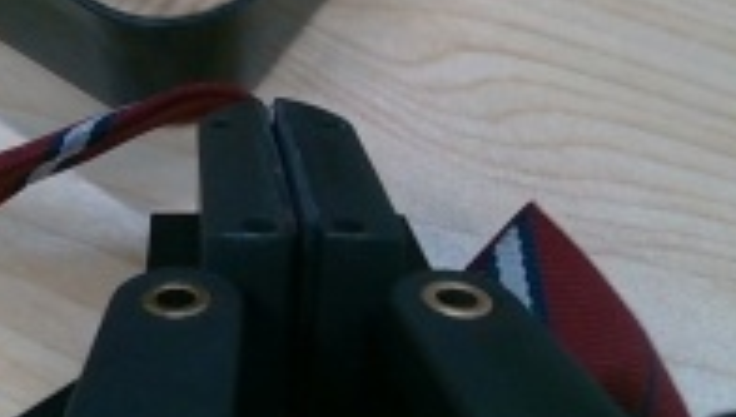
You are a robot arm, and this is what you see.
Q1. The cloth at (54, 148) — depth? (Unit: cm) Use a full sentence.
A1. The cloth at (54, 148) is at a depth of 11.2 cm.

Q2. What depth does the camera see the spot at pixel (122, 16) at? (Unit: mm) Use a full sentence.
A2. From where the picture was taken, the spot at pixel (122, 16) is about 114 mm away.

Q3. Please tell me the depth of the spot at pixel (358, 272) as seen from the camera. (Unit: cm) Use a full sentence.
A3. The spot at pixel (358, 272) sits 8.0 cm from the camera.

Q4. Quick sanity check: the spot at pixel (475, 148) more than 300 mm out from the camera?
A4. No

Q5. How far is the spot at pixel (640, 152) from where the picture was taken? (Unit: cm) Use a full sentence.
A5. The depth of the spot at pixel (640, 152) is 15.5 cm.

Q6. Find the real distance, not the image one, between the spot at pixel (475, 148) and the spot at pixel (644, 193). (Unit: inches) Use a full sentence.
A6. The estimated distance from the spot at pixel (644, 193) to the spot at pixel (475, 148) is 1.1 in.

